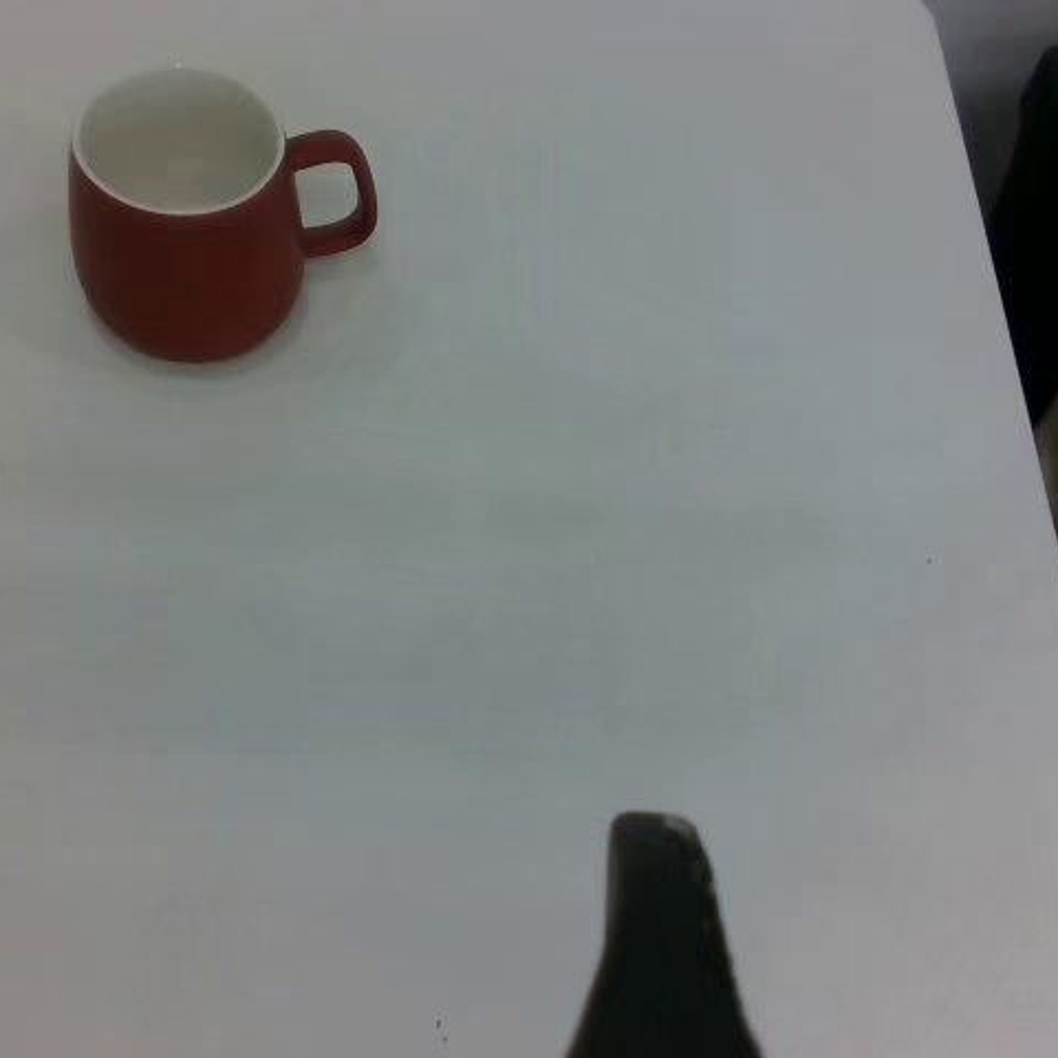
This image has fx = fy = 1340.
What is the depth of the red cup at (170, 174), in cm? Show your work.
Real size ≈ 10.7 cm
Edge pixels: (95, 98), (294, 298)
Apparent size = √((294 - 95)² + (298 - 98)²) = 282 px
Depth = focal length × real size / apparent size = 1340 × 10.7 / 282 = 50.8 cm
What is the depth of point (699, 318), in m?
0.599
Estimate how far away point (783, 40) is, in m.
0.690
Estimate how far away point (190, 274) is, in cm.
51.0
